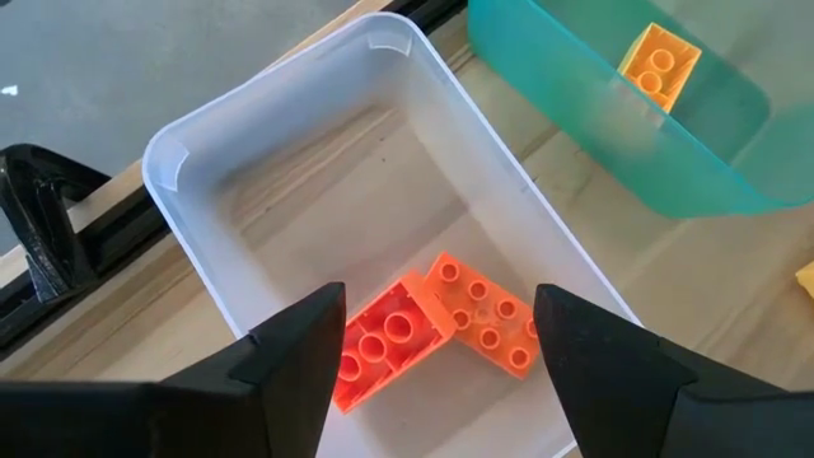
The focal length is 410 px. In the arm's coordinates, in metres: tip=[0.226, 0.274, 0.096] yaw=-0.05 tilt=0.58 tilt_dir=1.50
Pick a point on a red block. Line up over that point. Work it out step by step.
Red block: at (380, 346)
Spot straight below the gripper: (433, 314)
Offset right in the image ≈ -0.021 m
Offset up in the image ≈ -0.013 m
Image right, in the arm's axes = (cos(yaw), sin(yaw)) = (cos(-0.05), sin(-0.05)) = (0.999, -0.050)
Image up, in the arm's axes = (-sin(yaw), cos(yaw)) = (0.050, 0.999)
Move = offset right × image right + offset up × image up = -0.021 × (0.999, -0.050) + (-0.013) × (0.050, 0.999) = (-0.022, -0.012) m
Target = tip + move = (0.226, 0.274) + (-0.022, -0.012) = (0.204, 0.262) m
Length of the move = √((-0.022)² + (-0.012)²) = 0.025 m
Lined up before the move (within 0.02 m)? 0.025 ≥ 0.02, so no
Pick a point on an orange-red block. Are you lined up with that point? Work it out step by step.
Orange-red block: at (490, 316)
Spot straight below the gripper: (433, 314)
Offset right in the image ≈ 0.029 m
Offset up in the image ≈ 0.000 m
Image right, in the arm's axes = (cos(yaw), sin(yaw)) = (cos(-0.05), sin(-0.05)) = (0.999, -0.050)
Image up, in the arm's axes = (-sin(yaw), cos(yaw)) = (0.050, 0.999)
Move = offset right × image right + offset up × image up = 0.029 × (0.999, -0.050) + 0.000 × (0.050, 0.999) = (0.029, -0.001) m
Target = tip + move = (0.226, 0.274) + (0.029, -0.001) = (0.255, 0.273) m
Length of the move = √(0.029² + (-0.001)²) = 0.029 m
Lined up (within 0.02 m)? 0.029 ≥ 0.02, so no
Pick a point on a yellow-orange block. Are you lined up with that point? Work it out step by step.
Yellow-orange block: at (659, 62)
Spot straight below the gripper: (433, 314)
Offset right in the image ≈ 0.130 m
Offset up in the image ≈ 0.138 m
Image right, in the arm's axes = (cos(yaw), sin(yaw)) = (cos(-0.05), sin(-0.05)) = (0.999, -0.050)
Image up, in the arm's axes = (-sin(yaw), cos(yaw)) = (0.050, 0.999)
Move = offset right × image right + offset up × image up = 0.130 × (0.999, -0.050) + 0.138 × (0.050, 0.999) = (0.137, 0.131) m
Target = tip + move = (0.226, 0.274) + (0.137, 0.131) = (0.363, 0.405) m
Length of the move = √(0.137² + 0.131²) = 0.190 m
Lined up (within 0.02 m)? 0.190 ≥ 0.02, so no
